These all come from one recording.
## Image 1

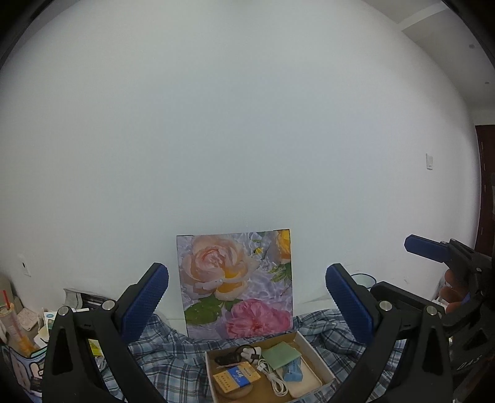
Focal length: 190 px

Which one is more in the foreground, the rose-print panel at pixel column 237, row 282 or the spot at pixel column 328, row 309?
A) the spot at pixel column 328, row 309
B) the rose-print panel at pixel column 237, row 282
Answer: B
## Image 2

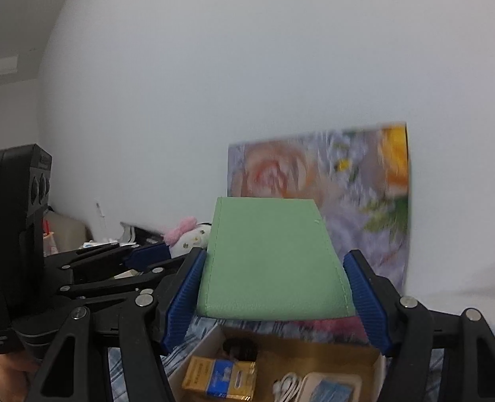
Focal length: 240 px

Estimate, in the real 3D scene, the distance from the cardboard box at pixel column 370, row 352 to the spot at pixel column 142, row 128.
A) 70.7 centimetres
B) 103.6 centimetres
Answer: A
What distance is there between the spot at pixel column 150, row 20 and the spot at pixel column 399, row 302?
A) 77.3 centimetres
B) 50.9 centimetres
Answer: A
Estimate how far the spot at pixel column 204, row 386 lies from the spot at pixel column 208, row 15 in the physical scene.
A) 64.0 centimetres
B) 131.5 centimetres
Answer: A
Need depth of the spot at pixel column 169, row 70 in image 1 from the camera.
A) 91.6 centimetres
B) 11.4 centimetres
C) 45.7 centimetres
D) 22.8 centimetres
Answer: C
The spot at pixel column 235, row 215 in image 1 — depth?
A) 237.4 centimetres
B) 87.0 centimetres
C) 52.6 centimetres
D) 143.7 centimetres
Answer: C
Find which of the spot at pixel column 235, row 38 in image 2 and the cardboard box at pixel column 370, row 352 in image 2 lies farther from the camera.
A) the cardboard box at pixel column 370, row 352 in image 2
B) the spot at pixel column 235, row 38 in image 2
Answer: B
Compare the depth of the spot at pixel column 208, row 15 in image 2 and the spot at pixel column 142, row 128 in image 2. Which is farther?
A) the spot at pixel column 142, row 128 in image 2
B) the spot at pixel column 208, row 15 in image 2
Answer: A
